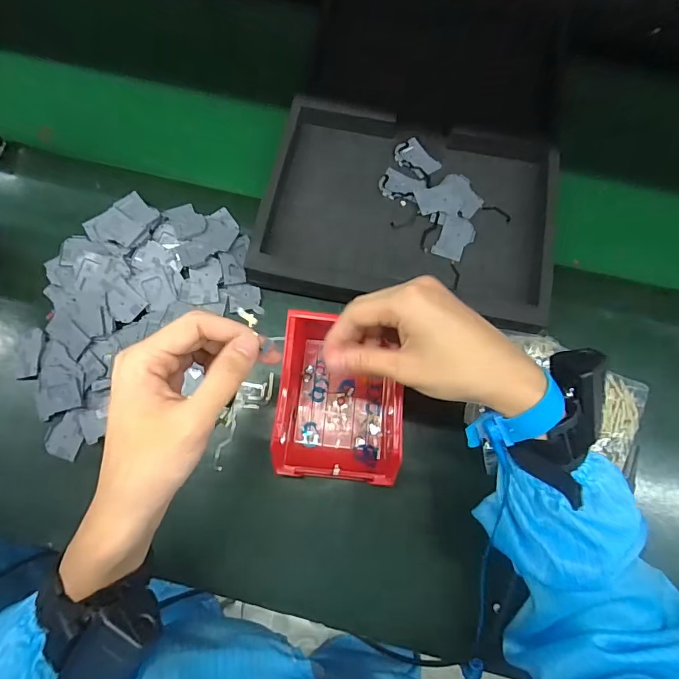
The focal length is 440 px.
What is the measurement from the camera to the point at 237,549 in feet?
1.338

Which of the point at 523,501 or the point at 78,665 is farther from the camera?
the point at 523,501

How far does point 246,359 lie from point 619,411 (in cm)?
36.4

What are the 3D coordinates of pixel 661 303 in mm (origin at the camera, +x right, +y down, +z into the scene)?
(345, -38, 467)

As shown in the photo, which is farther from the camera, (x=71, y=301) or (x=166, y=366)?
(x=71, y=301)

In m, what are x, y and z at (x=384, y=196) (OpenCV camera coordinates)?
(0.049, -0.158, 0.483)

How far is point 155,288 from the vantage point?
448mm

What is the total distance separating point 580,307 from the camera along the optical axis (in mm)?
488

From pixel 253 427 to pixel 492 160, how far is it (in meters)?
0.394

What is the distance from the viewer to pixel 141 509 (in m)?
0.232

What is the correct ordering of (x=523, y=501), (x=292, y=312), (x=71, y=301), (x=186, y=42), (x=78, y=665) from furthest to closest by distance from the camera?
(x=186, y=42) > (x=71, y=301) > (x=292, y=312) > (x=523, y=501) > (x=78, y=665)

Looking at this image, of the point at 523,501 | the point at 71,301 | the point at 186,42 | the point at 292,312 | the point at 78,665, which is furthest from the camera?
the point at 186,42

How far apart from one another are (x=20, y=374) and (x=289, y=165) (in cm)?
35.5

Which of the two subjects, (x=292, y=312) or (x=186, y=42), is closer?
(x=292, y=312)

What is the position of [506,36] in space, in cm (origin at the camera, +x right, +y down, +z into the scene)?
(19.4, -35.3, 50.8)

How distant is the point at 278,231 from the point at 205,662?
36.6cm

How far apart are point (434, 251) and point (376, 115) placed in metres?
0.179

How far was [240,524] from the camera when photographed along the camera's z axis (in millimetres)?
414

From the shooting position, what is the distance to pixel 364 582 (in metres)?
0.404

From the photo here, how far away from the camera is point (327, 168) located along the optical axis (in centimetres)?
49.8

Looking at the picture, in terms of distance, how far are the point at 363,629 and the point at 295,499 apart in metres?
0.127

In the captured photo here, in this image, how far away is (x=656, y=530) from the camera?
0.395m

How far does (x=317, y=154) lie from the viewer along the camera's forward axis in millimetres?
503
